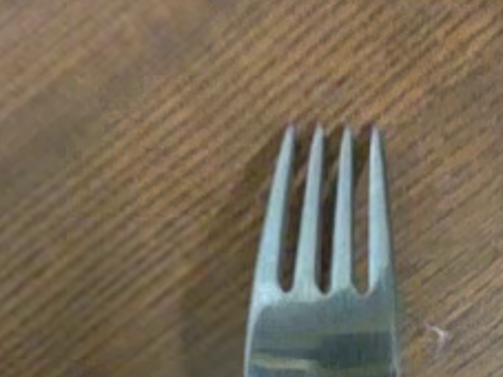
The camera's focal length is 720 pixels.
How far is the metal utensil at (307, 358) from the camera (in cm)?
13.4
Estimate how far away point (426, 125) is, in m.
0.142
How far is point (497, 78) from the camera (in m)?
0.142
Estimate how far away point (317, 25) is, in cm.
14.4
